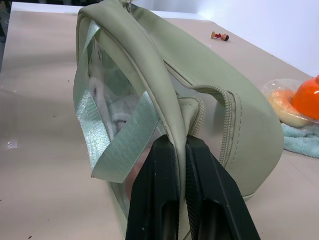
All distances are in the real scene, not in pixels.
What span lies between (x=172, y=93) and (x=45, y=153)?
0.212 metres

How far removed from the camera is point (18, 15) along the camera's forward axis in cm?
56.6

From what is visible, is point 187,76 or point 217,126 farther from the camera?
point 187,76

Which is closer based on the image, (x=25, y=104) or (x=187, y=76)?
(x=187, y=76)

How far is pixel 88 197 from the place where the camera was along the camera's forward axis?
207mm

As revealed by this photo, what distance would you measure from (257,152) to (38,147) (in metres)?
0.247

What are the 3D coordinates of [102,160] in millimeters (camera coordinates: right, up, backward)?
(-37, -26, -128)

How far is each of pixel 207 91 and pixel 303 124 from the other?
319mm

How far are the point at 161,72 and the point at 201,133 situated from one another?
37 mm

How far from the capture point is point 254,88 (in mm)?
113

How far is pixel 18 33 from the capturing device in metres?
0.478

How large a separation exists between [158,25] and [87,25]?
0.209 feet

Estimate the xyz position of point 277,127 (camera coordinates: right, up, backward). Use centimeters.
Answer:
(6.8, -0.4, -11.2)

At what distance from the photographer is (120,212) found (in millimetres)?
202

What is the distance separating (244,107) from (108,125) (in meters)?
0.123

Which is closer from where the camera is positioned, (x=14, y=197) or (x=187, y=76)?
(x=187, y=76)

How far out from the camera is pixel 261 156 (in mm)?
110

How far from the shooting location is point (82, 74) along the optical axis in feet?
0.638

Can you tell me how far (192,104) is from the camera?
0.096m

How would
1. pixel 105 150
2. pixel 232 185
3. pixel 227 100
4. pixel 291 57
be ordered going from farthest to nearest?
pixel 291 57, pixel 105 150, pixel 227 100, pixel 232 185

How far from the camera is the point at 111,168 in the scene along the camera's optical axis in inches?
5.11

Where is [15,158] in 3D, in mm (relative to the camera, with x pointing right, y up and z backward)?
(-169, -44, -228)

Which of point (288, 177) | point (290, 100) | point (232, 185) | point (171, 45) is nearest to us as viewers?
point (232, 185)
